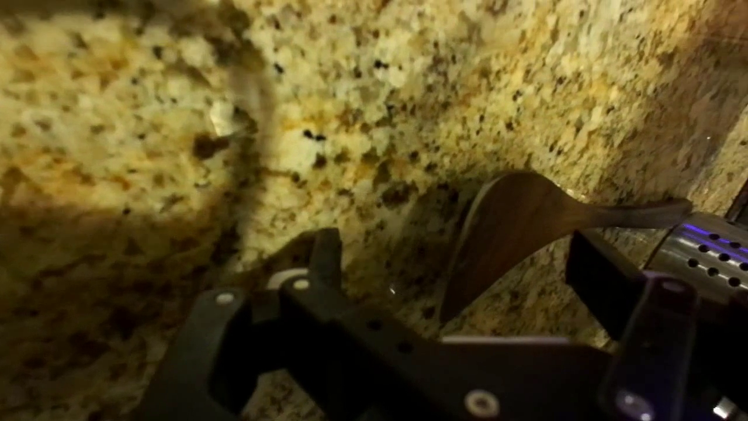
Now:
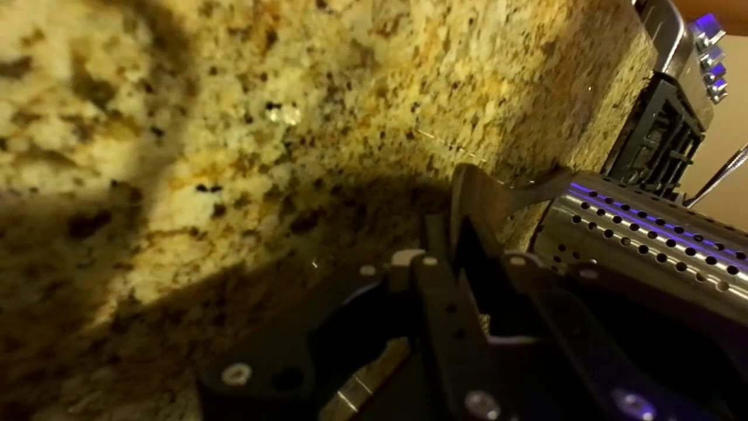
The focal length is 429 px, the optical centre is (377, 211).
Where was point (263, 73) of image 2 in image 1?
[376, 30]
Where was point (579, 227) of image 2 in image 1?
[697, 272]
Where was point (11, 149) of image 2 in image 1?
[164, 58]
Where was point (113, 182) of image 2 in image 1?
[236, 109]
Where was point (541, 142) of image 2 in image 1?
[652, 167]
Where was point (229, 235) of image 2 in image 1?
[325, 190]
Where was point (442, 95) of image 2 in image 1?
[546, 88]
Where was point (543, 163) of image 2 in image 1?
[654, 193]
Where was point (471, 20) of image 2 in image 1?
[582, 12]
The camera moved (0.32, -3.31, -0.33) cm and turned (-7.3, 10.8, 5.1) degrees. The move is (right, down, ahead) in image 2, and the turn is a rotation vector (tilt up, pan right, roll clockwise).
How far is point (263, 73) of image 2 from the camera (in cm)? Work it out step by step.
Same point in image 1: (376, 30)
Lens distortion: small
With the camera's turn undone = (376, 30) rotated by (7.3, -10.8, -5.1) degrees = (271, -39)
Shift in y = -39 - 73 = -112 px
Pixels from centre = -39 - 211 = -250 px
Depth = (focal length * move down - pixels from centre * move ahead) / shift = (429 * (-3.31) - (-250) * (-0.33)) / (-112) = (-1419.99 - 82.5) / (-112) = -1502.49 / (-112) = 13.4 cm
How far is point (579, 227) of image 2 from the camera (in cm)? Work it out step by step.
Same point in image 1: (697, 272)
Lens distortion: small
With the camera's turn undone = (697, 272) rotated by (7.3, -10.8, -5.1) degrees = (585, 191)
Shift in y = 191 - 227 = -36 px
Pixels from centre = 191 - 211 = -20 px
Depth = (focal length * move down - pixels from centre * move ahead) / shift = (429 * (-3.31) - (-20) * (-0.33)) / (-36) = (-1419.99 - 6.6) / (-36) = -1426.59 / (-36) = 39.6 cm
